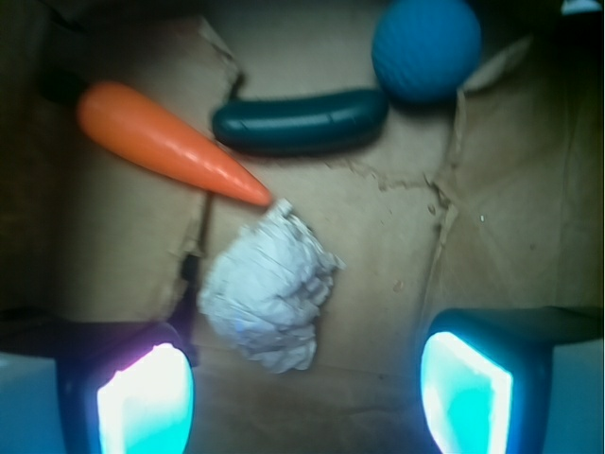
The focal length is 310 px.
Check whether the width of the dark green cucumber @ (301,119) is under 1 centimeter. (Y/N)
N.

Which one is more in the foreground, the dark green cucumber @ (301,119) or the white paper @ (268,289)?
The white paper.

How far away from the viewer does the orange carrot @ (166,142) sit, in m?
Approx. 0.126 meters.

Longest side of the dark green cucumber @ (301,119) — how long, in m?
Approx. 0.071 meters.

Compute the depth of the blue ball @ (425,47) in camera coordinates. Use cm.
Approx. 10.5 centimeters.

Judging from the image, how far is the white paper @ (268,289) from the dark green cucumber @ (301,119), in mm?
Approx. 68 millimeters.

